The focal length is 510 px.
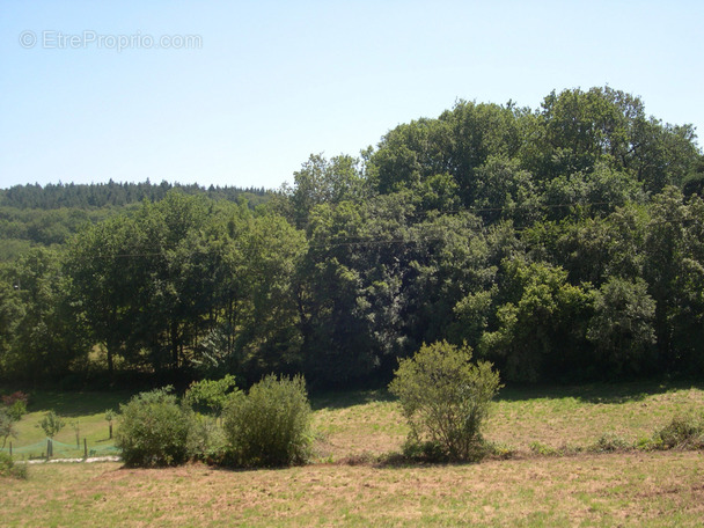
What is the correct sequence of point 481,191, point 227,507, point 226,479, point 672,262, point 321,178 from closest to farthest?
point 227,507 → point 226,479 → point 672,262 → point 481,191 → point 321,178

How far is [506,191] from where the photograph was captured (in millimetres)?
40125

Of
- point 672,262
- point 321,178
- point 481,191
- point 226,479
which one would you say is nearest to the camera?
point 226,479

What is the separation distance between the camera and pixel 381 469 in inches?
816

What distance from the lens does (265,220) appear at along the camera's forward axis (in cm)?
4172

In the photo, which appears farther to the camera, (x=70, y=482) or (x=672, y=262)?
(x=672, y=262)

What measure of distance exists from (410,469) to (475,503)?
4.97 m

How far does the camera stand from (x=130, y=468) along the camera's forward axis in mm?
22844

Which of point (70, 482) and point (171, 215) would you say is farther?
point (171, 215)

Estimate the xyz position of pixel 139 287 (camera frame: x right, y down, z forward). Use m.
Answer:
(-18.27, 2.04, 43.84)

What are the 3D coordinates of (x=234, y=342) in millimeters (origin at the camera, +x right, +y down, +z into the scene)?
(-8681, 5773, 37656)

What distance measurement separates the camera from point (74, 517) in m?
16.4

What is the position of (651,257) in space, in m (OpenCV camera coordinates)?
(18.57, -0.40, 31.62)

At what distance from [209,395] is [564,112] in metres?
35.0

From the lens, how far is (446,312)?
35062mm

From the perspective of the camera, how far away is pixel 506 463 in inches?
793

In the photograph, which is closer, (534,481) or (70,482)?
(534,481)

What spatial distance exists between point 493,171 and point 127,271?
31.4 metres

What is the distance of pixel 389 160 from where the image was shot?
44469 millimetres

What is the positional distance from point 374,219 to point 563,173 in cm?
1564

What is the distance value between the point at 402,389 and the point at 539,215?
22151mm

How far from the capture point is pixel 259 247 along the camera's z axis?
39.8 metres

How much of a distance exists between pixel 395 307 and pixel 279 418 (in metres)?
15.2
